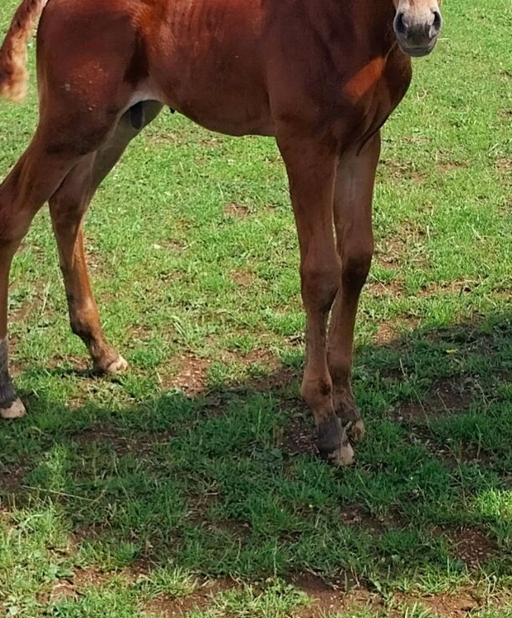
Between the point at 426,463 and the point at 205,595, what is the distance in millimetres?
989

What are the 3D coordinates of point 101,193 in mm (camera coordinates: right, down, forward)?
(-902, -671, 5930)

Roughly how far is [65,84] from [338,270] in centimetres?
120

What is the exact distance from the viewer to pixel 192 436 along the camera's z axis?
3797 mm

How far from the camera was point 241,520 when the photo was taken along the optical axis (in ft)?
11.2

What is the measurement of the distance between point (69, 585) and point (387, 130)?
14.3ft

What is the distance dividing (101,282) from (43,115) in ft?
4.13

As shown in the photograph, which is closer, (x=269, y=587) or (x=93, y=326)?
(x=269, y=587)

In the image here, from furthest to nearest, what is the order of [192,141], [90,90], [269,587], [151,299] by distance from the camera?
[192,141]
[151,299]
[90,90]
[269,587]

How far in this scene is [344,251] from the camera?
376 cm

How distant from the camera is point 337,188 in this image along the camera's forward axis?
374cm

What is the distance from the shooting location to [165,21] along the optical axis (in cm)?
370

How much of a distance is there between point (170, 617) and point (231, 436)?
2.99 ft

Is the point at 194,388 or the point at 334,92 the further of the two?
the point at 194,388

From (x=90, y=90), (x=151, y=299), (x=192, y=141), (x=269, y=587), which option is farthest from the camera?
(x=192, y=141)

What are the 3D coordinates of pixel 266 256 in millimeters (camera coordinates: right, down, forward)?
(54, -267, 5175)

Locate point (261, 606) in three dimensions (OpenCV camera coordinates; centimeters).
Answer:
(2, 86, 302)

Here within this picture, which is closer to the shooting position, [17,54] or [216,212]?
[17,54]

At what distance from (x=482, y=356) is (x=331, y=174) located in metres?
1.29

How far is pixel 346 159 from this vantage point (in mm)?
3680

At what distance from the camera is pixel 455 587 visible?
123 inches

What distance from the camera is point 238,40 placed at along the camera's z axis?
3.59 m

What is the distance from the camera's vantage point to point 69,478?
11.8ft
